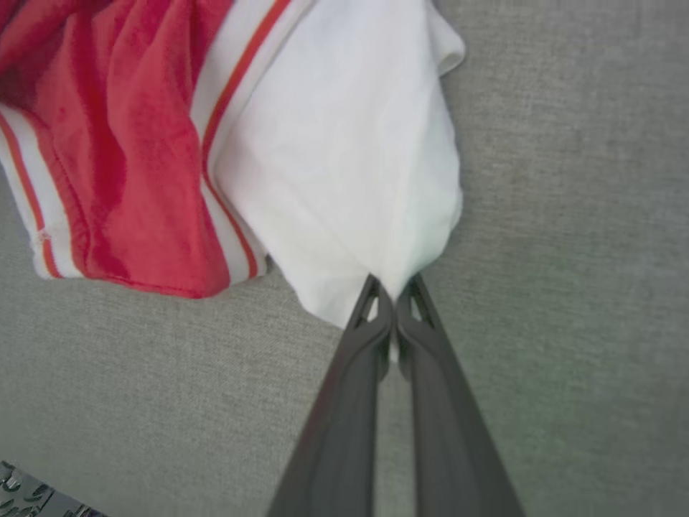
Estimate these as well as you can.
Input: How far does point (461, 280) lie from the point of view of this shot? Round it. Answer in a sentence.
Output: The distance between the lens and point (461, 280) is 12cm.
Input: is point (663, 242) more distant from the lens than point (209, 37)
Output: no
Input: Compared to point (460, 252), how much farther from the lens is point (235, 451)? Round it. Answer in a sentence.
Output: Point (235, 451) sits deeper in the scene than point (460, 252), by 3cm.
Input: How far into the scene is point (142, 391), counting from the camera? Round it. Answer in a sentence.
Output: Point (142, 391) appears at a camera distance of 16cm.
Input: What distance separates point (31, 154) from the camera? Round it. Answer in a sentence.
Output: The z-distance from the camera to point (31, 154) is 15cm.
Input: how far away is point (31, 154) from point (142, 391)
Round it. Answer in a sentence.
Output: Point (142, 391) and point (31, 154) sit about 11cm from each other.
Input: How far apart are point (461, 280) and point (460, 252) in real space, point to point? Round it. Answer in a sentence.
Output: Measured in 3D, the distance from point (461, 280) to point (460, 252) is 1cm.
